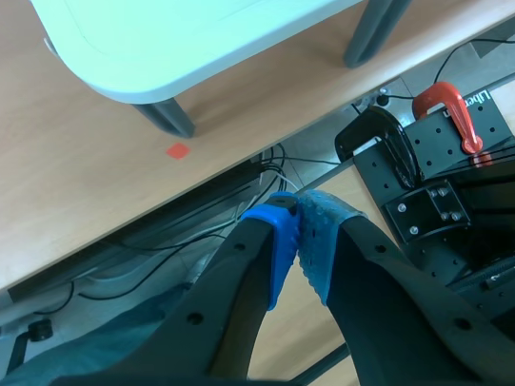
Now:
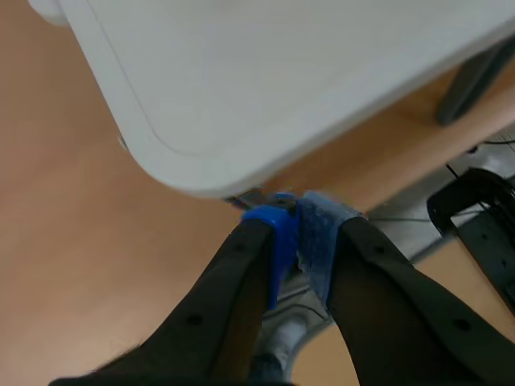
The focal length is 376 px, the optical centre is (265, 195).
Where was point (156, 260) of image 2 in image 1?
[79, 178]
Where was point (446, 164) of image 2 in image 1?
[352, 103]
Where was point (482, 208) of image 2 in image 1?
[375, 141]
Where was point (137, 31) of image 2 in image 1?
out of view
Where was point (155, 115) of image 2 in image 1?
[82, 20]
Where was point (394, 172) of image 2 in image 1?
[306, 106]
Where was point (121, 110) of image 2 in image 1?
[46, 11]
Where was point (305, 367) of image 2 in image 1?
hidden
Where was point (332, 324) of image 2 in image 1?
hidden
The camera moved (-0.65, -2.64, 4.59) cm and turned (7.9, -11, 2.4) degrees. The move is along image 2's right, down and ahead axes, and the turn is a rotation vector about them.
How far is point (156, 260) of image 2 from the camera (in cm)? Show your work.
Same point in image 1: (79, 178)
Lens distortion: small
With the camera's turn undone = (79, 178) rotated by (-7.9, 11, -2.4) degrees = (162, 235)
Shift in y = 235 − 260 = -25 px
Pixels from centre = 235 − 195 = 40 px
Depth = (focal length × move down − pixels from centre × move ahead) / shift = (376 × (-2.64) − 40 × 4.59) / (-25) = (-992.64 − 183.6) / (-25) = -1176.24 / (-25) = 47.0 cm
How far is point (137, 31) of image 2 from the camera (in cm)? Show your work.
Same point in image 1: out of view, so can't triangulate
Depth by eye ≈ 25.0 cm
